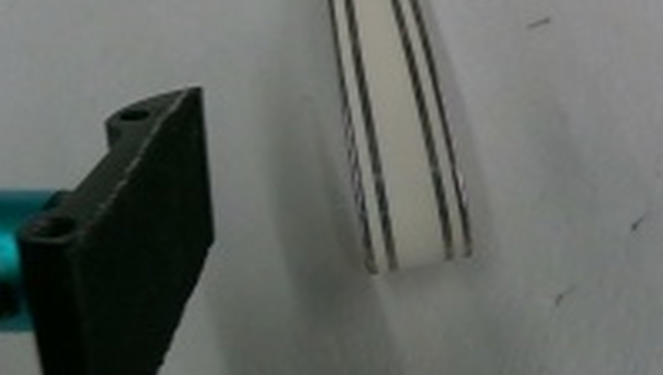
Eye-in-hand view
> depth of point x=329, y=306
approx. 13.1 cm
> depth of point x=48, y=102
approx. 14.4 cm
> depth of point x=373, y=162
approx. 11.7 cm
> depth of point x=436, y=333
approx. 12.9 cm
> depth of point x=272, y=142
approx. 13.8 cm
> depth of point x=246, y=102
approx. 14.1 cm
